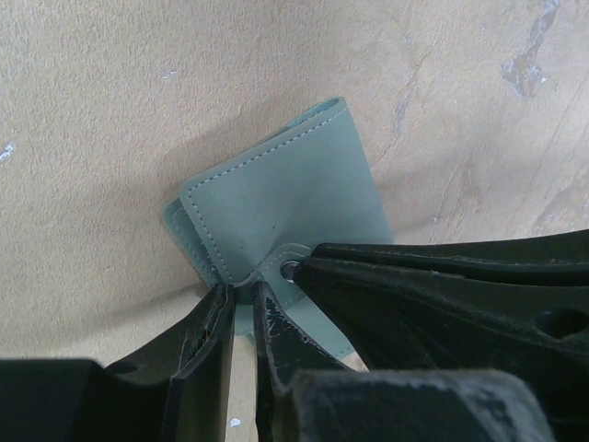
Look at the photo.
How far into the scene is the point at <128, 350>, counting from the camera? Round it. about 15 centimeters
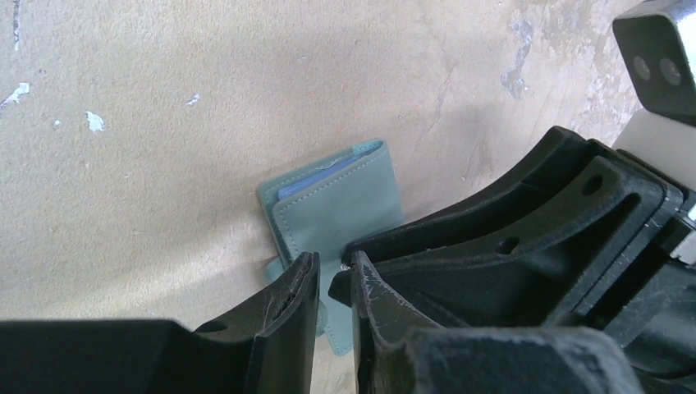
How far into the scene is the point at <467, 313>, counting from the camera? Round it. about 14 centimeters
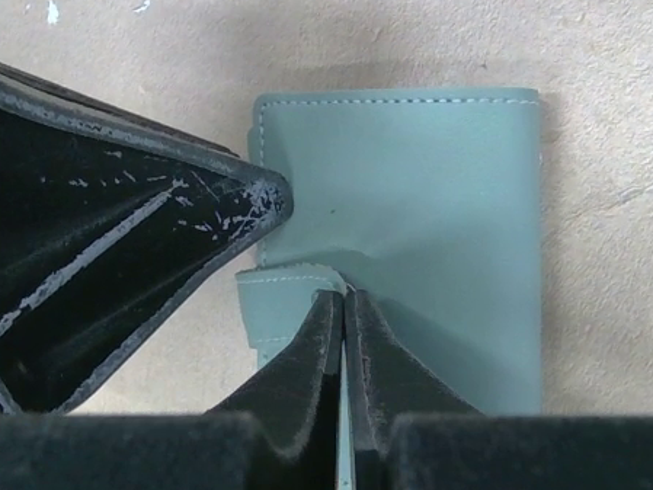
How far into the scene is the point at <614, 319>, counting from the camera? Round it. about 15 centimeters
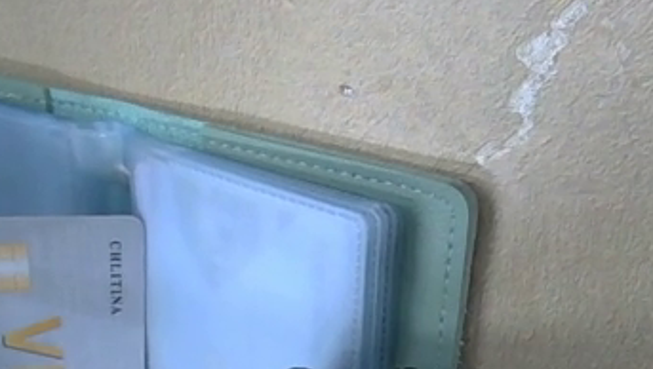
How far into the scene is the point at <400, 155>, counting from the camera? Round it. about 15 centimeters
